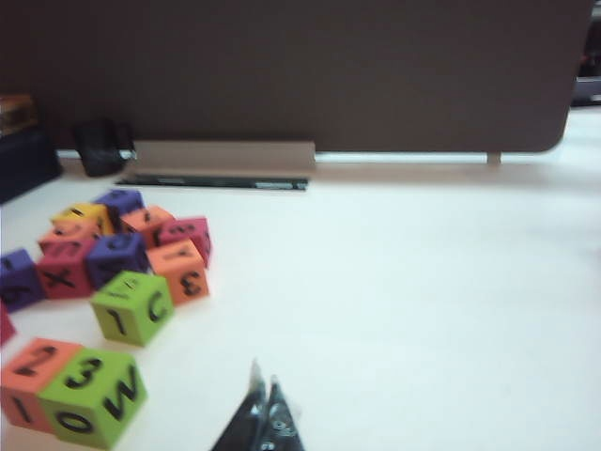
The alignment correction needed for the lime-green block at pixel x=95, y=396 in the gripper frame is 15 cm left and 19 cm down.
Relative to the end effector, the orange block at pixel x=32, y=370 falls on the left.
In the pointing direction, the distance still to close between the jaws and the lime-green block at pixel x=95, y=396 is 13 cm.
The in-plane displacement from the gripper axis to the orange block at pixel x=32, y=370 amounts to 21 cm left and 19 cm down.
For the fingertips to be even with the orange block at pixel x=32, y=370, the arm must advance 16 cm.
